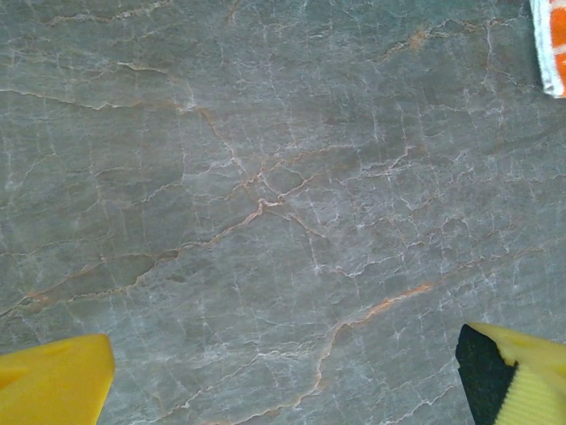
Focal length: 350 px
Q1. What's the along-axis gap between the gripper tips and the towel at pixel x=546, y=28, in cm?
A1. approx. 22.3 cm

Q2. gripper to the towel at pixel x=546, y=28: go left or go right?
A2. right

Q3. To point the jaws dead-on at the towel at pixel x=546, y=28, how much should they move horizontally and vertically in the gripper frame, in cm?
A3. right 19.4 cm and up 8.3 cm

